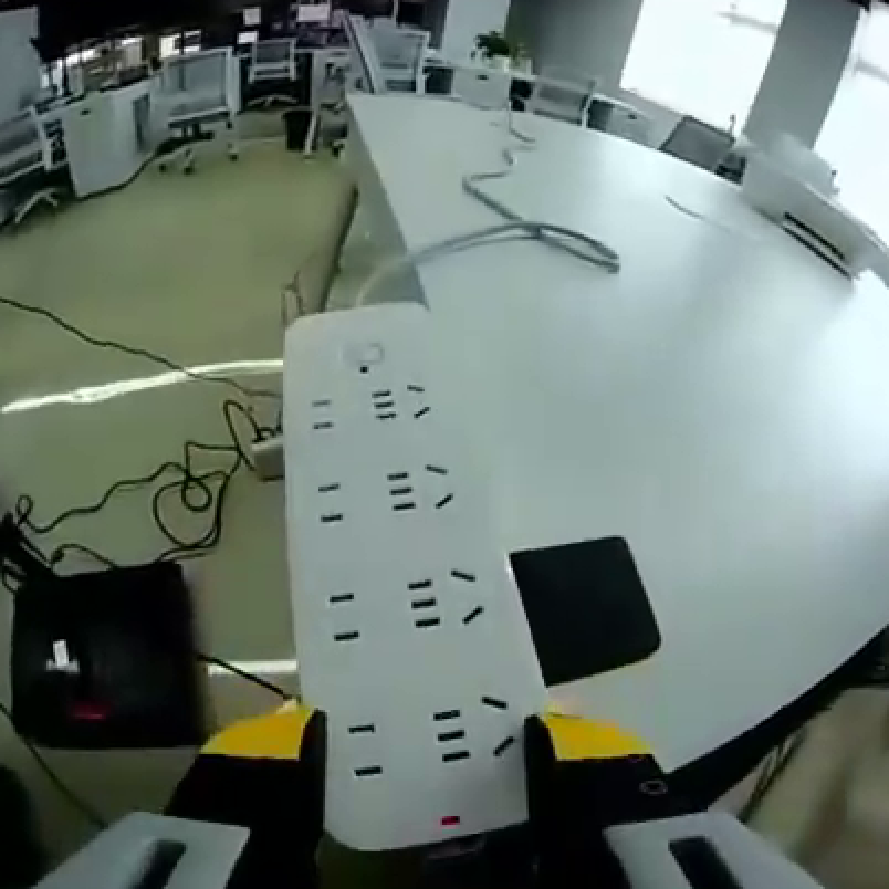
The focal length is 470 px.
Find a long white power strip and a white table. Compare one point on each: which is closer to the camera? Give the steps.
Long white power strip: at (401, 565), depth ≈ 15.0 cm
White table: at (744, 410), depth ≈ 24.4 cm
Compare the depths: 15.0 < 24.4
Closer to the camera: long white power strip
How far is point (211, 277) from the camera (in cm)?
151.2
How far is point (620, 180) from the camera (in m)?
0.54
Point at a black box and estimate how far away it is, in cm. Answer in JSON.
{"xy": [102, 675], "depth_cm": 69.5}
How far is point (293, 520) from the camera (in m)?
0.16
